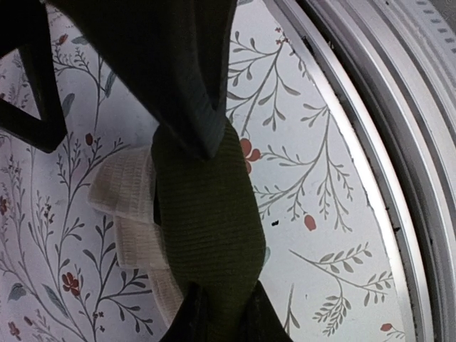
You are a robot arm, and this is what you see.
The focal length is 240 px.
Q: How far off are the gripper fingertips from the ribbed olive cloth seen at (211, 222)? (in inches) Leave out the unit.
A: 1.4
